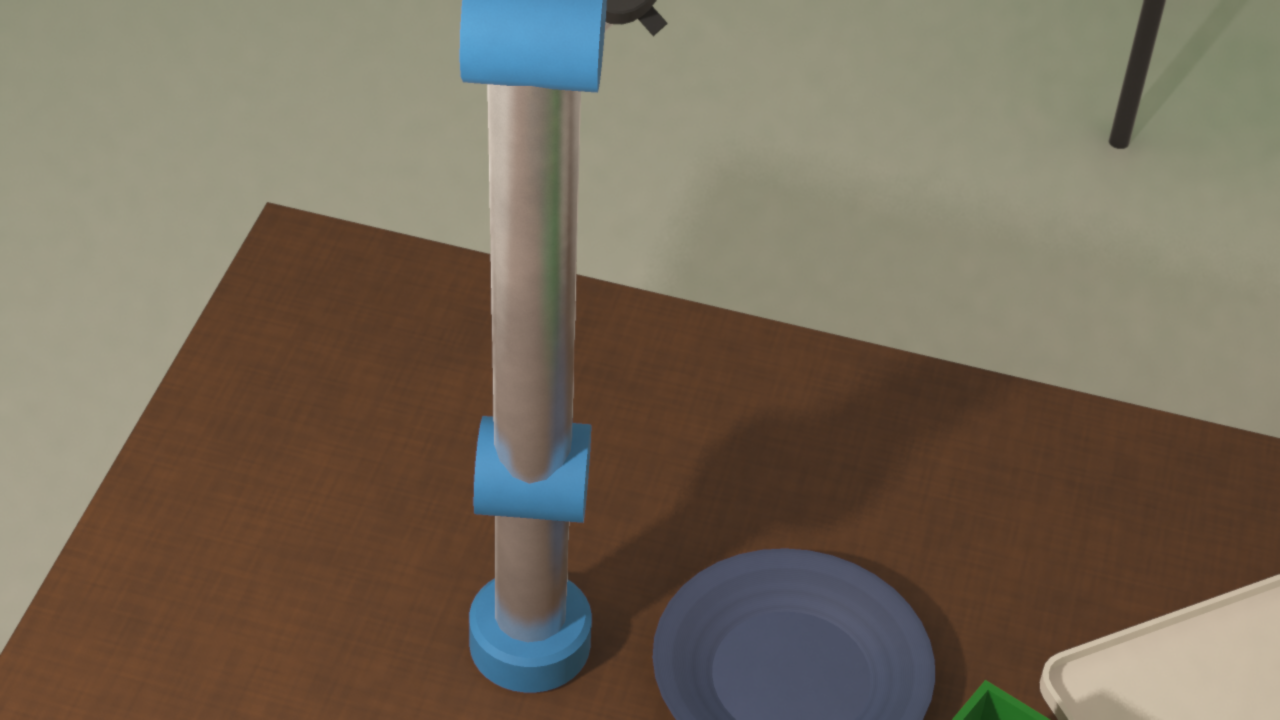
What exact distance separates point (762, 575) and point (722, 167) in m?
1.620

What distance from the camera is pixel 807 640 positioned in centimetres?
152.9

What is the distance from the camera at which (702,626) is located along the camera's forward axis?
152.5 cm

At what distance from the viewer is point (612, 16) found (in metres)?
1.438

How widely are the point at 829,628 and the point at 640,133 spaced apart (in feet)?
5.567

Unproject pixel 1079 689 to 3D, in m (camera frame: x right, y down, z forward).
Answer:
(0.280, 0.210, 1.513)

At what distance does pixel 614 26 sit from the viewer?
3.314 metres

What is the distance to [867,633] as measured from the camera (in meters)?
1.530

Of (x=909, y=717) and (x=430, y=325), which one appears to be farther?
(x=430, y=325)

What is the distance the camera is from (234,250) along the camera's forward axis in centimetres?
297.4

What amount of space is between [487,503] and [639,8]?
0.311 m

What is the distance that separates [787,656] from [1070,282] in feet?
5.166

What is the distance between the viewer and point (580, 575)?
1.563 m

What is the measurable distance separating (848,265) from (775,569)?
1.485 metres

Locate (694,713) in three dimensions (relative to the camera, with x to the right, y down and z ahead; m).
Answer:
(0.034, 0.219, 1.473)

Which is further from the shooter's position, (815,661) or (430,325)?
(430,325)

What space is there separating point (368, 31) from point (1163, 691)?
201.8cm

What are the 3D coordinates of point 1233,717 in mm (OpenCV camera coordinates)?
(376, 227, 1504)

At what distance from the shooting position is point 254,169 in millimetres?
3079

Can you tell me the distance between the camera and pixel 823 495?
5.313 ft
